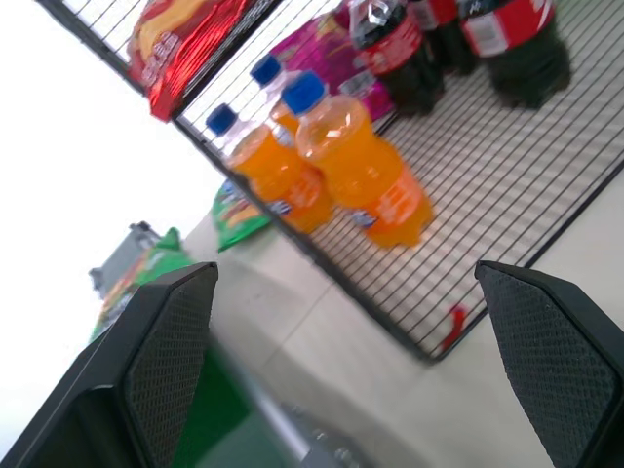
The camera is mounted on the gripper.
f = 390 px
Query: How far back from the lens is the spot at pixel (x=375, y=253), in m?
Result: Close to 0.34 m.
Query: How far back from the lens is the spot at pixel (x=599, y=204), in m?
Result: Close to 0.24 m.
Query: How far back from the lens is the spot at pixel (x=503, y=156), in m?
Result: Close to 0.31 m.
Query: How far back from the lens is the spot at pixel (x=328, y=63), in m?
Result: Close to 0.48 m.
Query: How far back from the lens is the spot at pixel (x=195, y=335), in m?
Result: Close to 0.09 m.
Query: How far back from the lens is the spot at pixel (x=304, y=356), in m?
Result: Close to 0.32 m.
